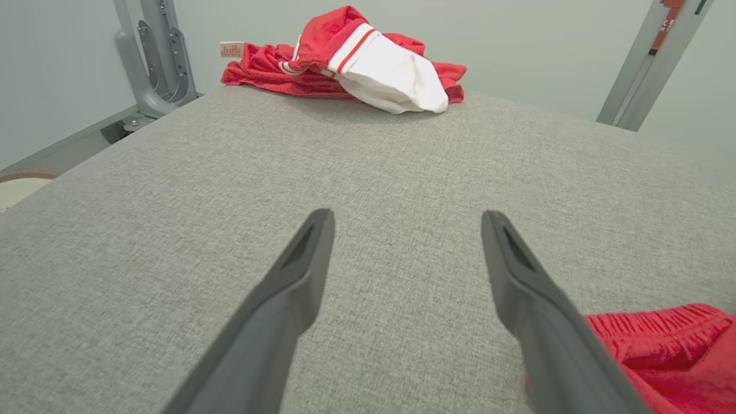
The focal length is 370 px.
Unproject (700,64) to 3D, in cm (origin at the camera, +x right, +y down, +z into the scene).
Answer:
(55.4, -23.7, 55.0)

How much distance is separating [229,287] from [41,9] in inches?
30.37

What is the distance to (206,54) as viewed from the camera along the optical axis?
91.8 centimetres

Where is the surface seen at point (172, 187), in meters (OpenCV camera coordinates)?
(-0.133, -0.014, 0.261)

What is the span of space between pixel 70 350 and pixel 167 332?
0.04m

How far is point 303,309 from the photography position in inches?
3.28

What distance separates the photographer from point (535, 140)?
1.093 ft

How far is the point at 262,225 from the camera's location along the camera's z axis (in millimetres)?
235

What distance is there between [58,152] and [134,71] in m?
0.23

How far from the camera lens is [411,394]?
0.17 meters

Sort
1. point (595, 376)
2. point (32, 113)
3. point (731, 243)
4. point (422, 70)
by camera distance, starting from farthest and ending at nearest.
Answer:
1. point (32, 113)
2. point (422, 70)
3. point (731, 243)
4. point (595, 376)

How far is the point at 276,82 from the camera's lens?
38.6 cm

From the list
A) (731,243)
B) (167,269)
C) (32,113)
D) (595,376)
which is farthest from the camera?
(32,113)

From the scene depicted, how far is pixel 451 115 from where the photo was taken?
360 mm

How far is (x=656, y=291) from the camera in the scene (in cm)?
20.5

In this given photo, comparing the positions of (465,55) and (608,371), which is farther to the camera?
(465,55)

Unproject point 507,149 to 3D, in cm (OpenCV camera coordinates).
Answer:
(12.3, -5.1, 31.3)

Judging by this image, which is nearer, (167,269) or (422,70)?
(167,269)

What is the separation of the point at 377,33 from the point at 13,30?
683mm

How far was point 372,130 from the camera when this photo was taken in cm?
32.4

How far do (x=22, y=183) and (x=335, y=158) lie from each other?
59.7 centimetres

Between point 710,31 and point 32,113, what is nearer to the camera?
point 710,31

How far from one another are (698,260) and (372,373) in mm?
227
